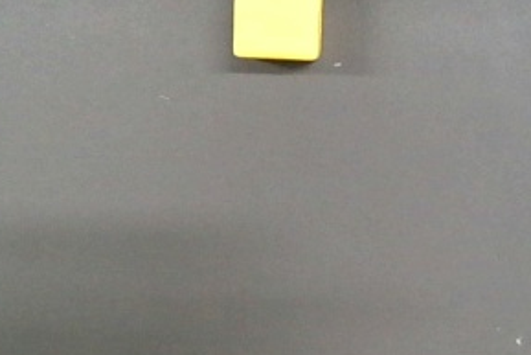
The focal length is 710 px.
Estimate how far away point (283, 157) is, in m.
0.487
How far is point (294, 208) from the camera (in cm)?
49.5
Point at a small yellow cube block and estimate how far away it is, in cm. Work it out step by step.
Location: (278, 2)
Opposite edges: (233, 13), (321, 17)
Size in the image = sqrt((321 - 233)^2 + (17 - 13)^2) = 88 px
Actual size ≈ 5.2 cm
Distance = focal length * actual size / size in the image = 710 * 5.2 / 88 = 42.0 cm
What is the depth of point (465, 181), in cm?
48.4
